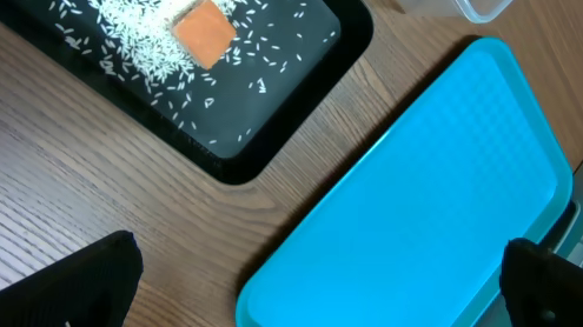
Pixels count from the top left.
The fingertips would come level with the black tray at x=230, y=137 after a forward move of 21.8 centimeters.
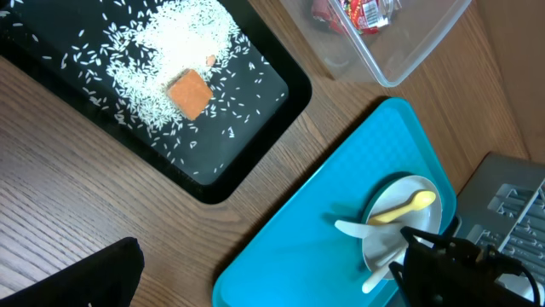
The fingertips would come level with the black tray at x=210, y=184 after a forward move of 21.4 centimeters.
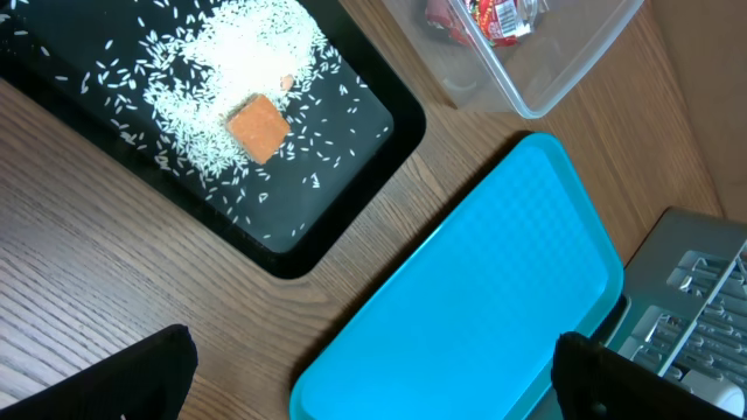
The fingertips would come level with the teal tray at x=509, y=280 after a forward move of 30.0 centimeters.
